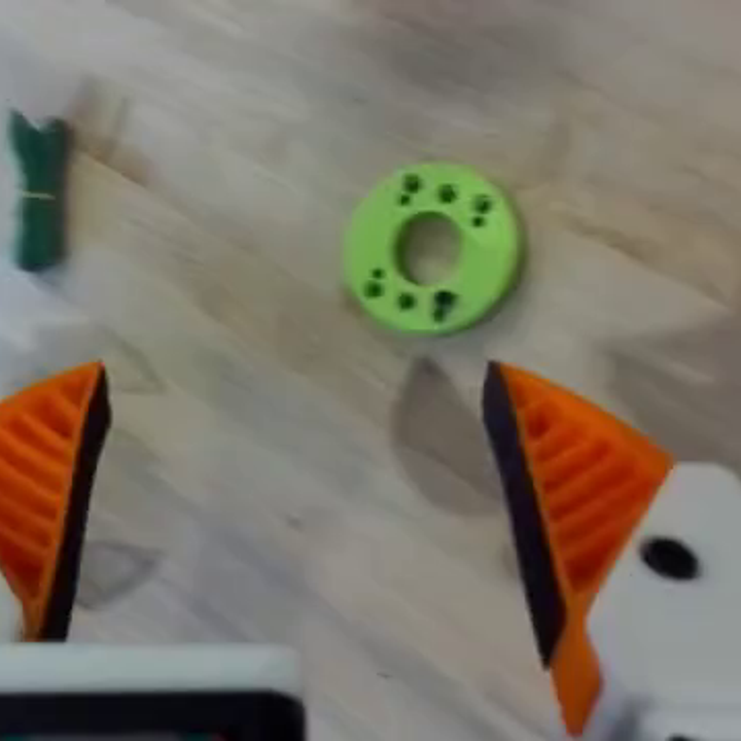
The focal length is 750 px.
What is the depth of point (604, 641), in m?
0.103
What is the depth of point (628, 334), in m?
0.367
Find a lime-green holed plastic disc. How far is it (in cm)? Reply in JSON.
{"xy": [443, 188], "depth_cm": 38.4}
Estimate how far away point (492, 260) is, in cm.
37.0
